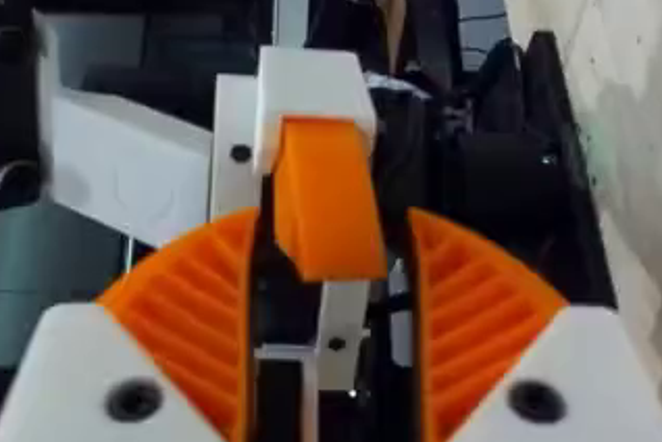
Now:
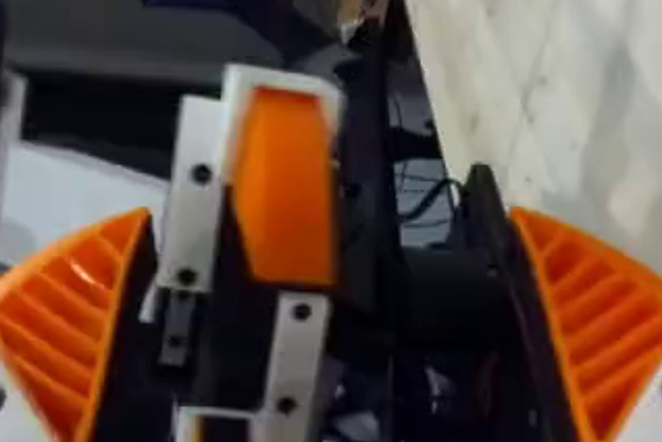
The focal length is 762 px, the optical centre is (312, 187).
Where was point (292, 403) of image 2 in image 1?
[341, 342]
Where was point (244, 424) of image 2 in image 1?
[298, 365]
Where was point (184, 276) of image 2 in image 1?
hidden
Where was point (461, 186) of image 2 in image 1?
[522, 52]
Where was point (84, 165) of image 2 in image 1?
[126, 113]
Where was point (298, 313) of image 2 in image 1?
hidden
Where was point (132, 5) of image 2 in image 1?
out of view
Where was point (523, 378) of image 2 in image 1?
[576, 268]
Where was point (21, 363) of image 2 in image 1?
on the gripper
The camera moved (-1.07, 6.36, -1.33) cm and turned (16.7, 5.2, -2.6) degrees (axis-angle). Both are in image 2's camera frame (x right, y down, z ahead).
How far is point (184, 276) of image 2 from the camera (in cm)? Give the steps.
Same point in image 1: hidden, so can't triangulate
Depth ≈ 28.3 cm
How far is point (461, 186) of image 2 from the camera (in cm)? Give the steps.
Same point in image 1: (522, 52)
Lens distortion: small
Corrected for the turn = (522, 52) rotated by (-16.7, -5.2, 2.6) degrees = (448, 284)
Disparity in y = 284 - 186 = 98 px
Pixels from centre = 284 - 187 = 97 px
Depth = (focal length × move down - pixels from centre × move ahead) / disparity = (762 × 6.36 - 97 × (-1.33)) / 98 = (4846.32 - (-129.01)) / 98 = 4975.33 / 98 = 50.8 cm
